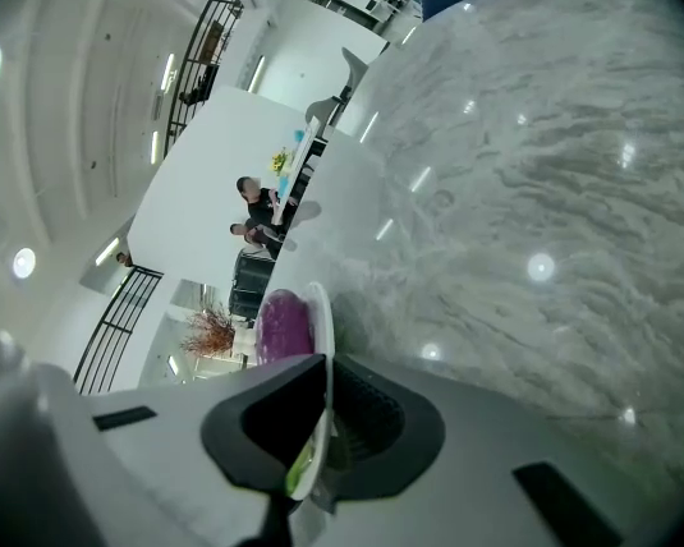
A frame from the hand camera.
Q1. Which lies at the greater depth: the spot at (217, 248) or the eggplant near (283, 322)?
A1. the spot at (217, 248)

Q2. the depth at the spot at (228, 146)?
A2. 2.33m

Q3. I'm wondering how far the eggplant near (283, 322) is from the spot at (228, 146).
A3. 3.38m

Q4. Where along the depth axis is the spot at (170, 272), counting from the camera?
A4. 3.75m

